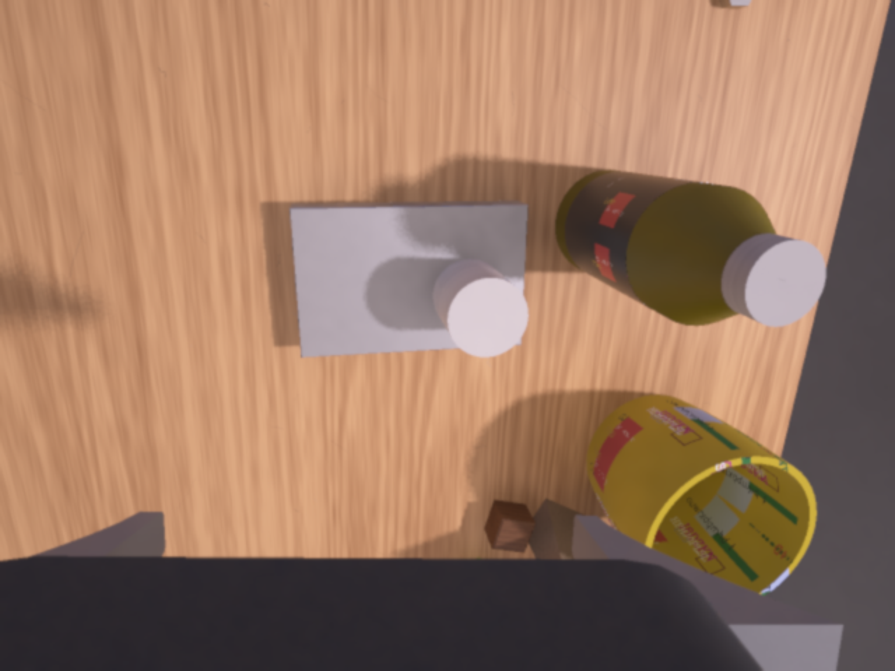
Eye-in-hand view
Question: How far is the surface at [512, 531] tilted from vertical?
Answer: 90 deg

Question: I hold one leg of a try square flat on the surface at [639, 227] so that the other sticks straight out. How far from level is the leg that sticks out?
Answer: 0 deg

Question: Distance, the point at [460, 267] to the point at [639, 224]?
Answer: 8.9 cm

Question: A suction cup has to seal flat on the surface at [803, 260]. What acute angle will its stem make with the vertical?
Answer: 0 deg

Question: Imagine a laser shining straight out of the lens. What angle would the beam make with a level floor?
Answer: 68 deg

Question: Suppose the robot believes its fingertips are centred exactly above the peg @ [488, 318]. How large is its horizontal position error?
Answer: 6.3 cm

